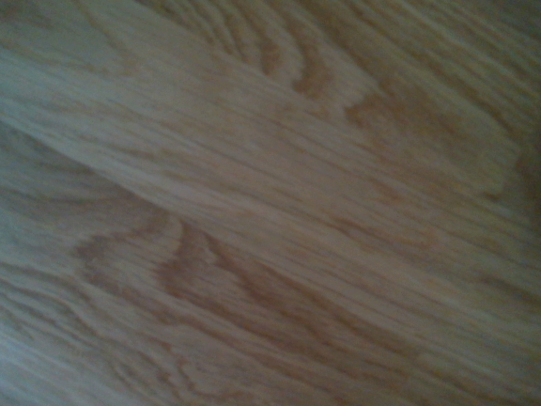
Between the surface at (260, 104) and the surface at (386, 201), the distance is 49 mm.
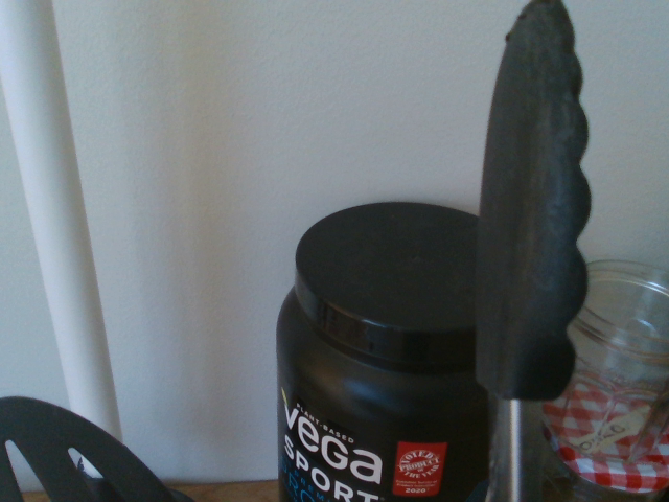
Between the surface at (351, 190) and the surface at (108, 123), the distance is 126 mm.
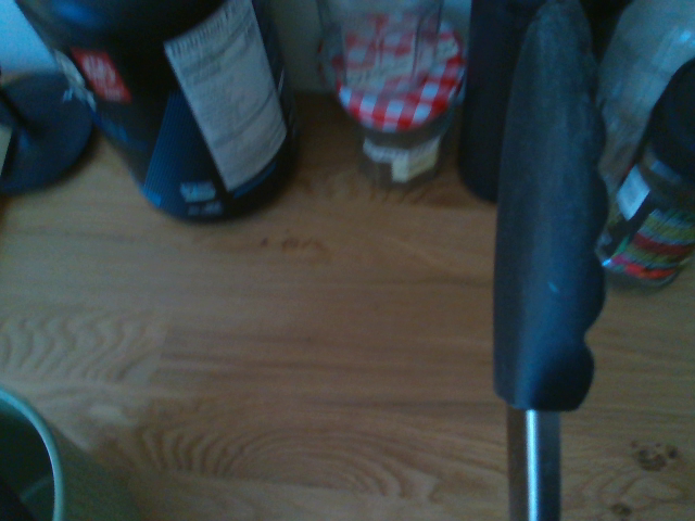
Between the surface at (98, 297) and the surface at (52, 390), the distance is 70 mm.
